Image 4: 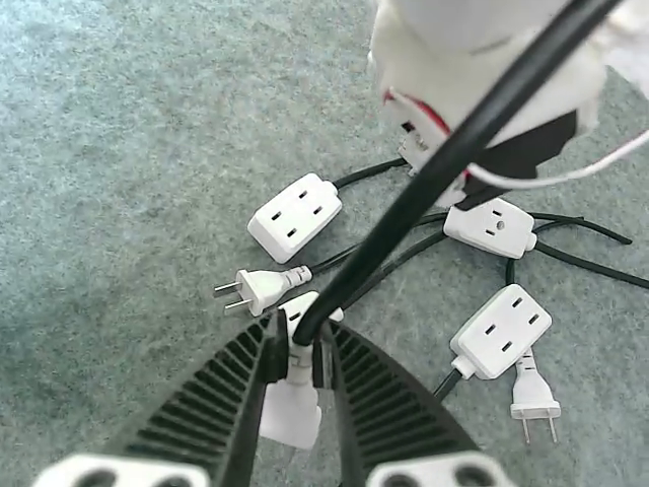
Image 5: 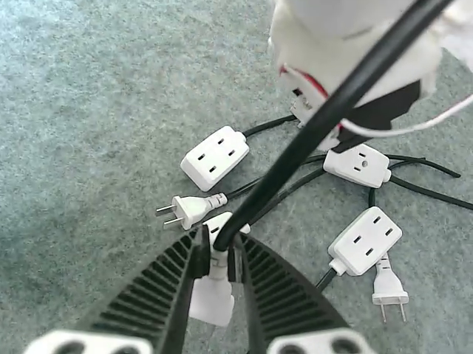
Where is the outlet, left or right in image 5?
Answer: right
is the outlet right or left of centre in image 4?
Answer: right
